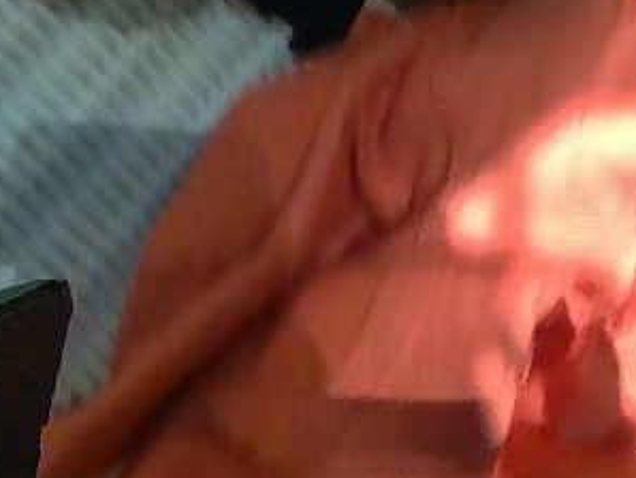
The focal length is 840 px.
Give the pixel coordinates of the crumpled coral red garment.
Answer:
[489, 319]

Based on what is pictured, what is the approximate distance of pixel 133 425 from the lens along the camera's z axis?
16.3 cm

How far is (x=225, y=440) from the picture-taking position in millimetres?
155

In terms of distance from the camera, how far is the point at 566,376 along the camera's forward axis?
0.526 ft

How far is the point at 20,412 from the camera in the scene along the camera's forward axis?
3.66 inches

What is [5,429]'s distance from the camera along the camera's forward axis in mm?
89

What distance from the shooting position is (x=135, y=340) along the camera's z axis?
16.5cm

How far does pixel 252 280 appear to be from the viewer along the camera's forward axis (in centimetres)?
15.4

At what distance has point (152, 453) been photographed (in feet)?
0.53
